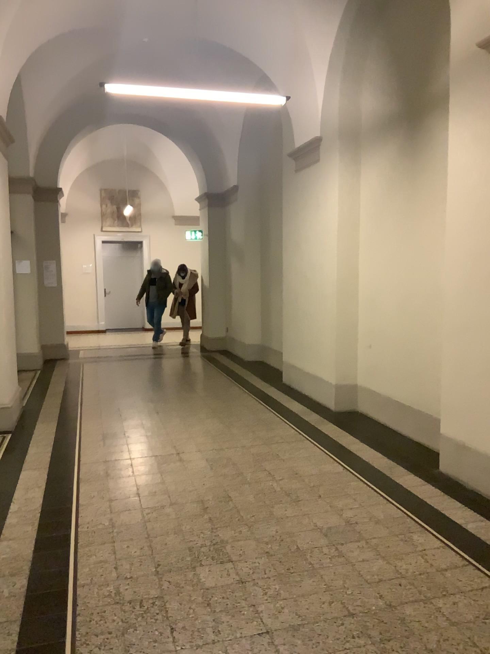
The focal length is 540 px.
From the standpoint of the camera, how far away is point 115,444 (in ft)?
15.5

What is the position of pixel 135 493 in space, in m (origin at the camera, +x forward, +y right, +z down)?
(3.78, -0.75, 1.20)

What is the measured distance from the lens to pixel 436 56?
4.67 meters

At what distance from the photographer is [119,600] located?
2578 millimetres

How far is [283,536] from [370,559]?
517mm

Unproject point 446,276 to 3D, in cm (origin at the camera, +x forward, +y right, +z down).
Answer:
(411, 153, -33)

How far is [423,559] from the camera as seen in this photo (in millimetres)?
2914

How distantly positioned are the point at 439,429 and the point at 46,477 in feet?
9.95

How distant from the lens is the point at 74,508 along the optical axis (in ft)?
11.6

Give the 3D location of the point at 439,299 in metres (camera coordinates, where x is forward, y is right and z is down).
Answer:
(4.36, 1.56, -0.17)

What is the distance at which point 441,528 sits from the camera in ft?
10.7

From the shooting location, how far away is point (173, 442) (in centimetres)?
483

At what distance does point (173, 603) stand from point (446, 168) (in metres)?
3.38

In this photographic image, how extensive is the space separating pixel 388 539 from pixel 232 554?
0.91m

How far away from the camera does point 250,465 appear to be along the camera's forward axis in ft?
14.2

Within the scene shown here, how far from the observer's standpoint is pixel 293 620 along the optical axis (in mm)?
2428

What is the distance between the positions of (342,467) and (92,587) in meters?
2.20
